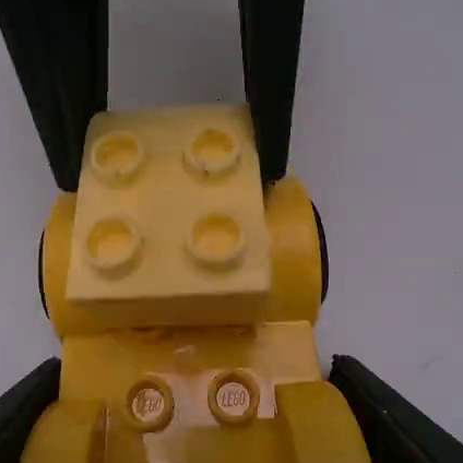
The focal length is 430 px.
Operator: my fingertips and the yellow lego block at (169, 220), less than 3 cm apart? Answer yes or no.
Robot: No.
